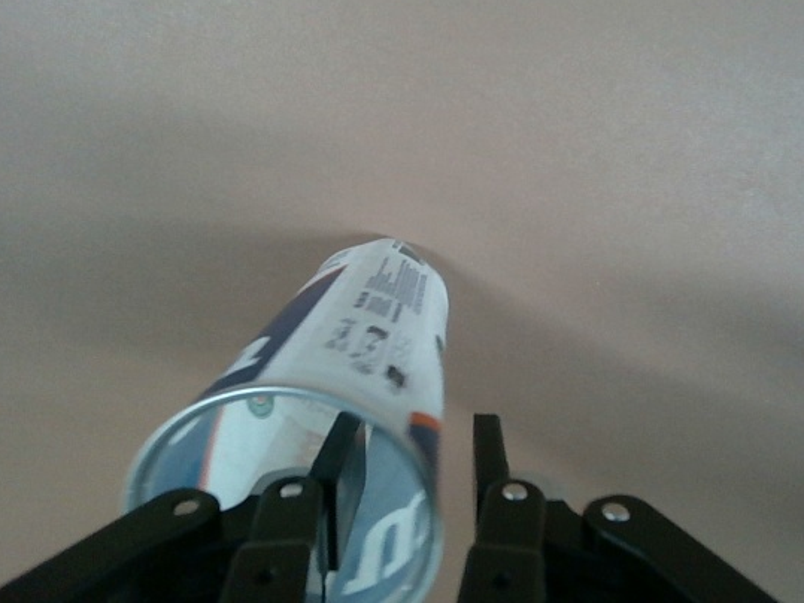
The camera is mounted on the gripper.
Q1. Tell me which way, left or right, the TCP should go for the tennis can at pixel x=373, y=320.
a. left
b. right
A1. a.

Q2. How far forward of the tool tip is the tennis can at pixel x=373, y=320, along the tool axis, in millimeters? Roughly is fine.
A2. 22 mm

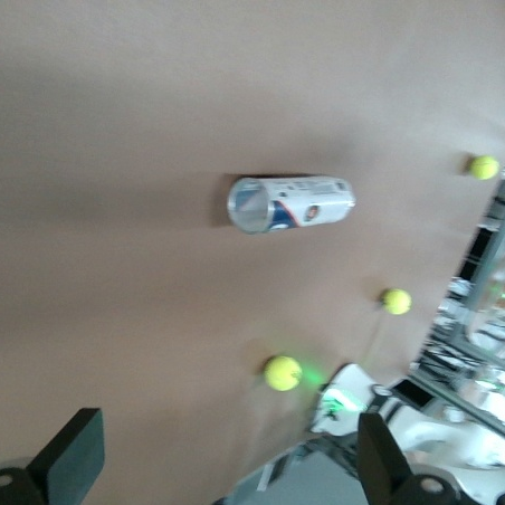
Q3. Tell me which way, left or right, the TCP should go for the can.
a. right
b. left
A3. a.

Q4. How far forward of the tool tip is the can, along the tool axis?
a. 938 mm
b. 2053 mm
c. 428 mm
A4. c.

